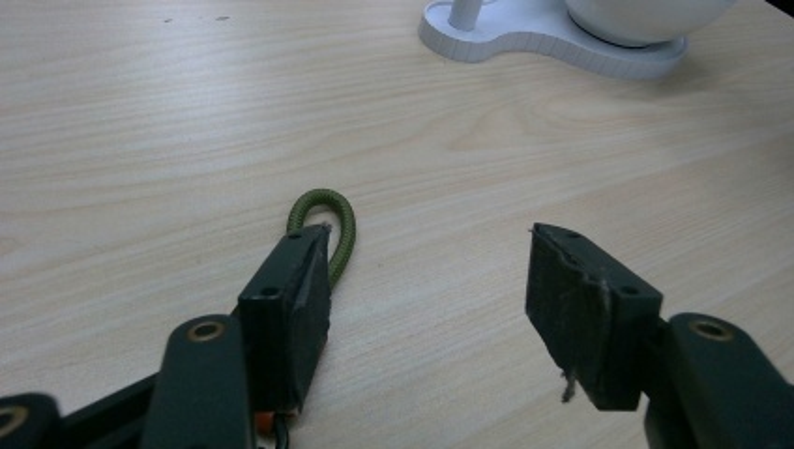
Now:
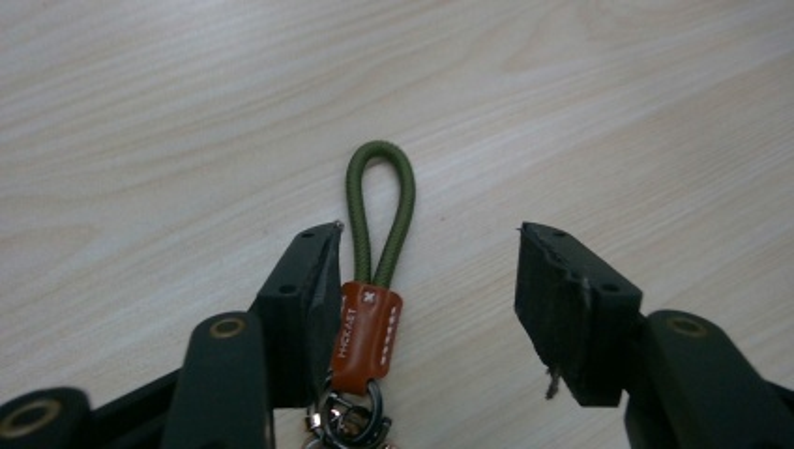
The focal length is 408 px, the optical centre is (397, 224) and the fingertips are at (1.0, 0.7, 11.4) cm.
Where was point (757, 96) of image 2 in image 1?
[672, 191]
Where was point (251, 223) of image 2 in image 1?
[187, 251]
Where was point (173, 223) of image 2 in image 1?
[104, 244]
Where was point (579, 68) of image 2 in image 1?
[516, 153]
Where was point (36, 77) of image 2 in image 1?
[12, 110]
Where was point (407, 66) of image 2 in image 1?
[360, 137]
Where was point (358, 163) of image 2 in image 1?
[303, 206]
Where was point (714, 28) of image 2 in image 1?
[630, 138]
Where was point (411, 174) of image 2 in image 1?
[353, 222]
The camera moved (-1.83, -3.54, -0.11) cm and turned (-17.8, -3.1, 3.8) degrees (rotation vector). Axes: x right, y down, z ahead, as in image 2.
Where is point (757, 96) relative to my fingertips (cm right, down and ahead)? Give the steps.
Match in image 1: (672, 191)
Lens distortion: small
Without the rotation = (672, 191) rotated by (17.8, 3.1, -3.8) degrees = (724, 29)
Disparity in y = 29 - 96 = -67 px
Pixels from centre = 29 - 224 = -195 px
Depth = (focal length * move down - pixels from centre * move ahead) / disparity = (408 * (-3.54) - (-195) * (-0.11)) / (-67) = (-1444.32 - 21.45) / (-67) = -1465.77 / (-67) = 21.9 cm
Right of the camera ≈ 19.6 cm
Down from the camera ≈ -6.9 cm
From the fingertips = (right, down, depth) - fingertips = (19.6, -6.9, 21.9) - (1.0, 0.7, 11.4) = (18.6, -7.6, 10.5) cm
Is that point where the fingertips would close? no
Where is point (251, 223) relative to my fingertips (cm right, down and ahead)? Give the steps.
Match in image 1: (187, 251)
Lens distortion: small
Without the rotation = (187, 251) rotated by (17.8, 3.1, -3.8) degrees = (208, 137)
Disparity in y = 137 - 223 = -86 px
Pixels from centre = 137 - 224 = -87 px
Depth = (focal length * move down - pixels from centre * move ahead) / disparity = (408 * (-3.54) - (-87) * (-0.11)) / (-86) = (-1444.32 - 9.57) / (-86) = -1453.89 / (-86) = 16.9 cm
Right of the camera = (x - centre x) * depth / focal length = (251 - 397) * 16.9 / 408 = -6.0 cm
Down from the camera = (y - centre y) * depth / focal length = (223 - 224) * 16.9 / 408 = 0.0 cm
From the fingertips = (right, down, depth) - fingertips = (-6.0, 0.0, 16.9) - (1.0, 0.7, 11.4) = (-7.0, -0.7, 5.5) cm
Is that point where the fingertips would close? no
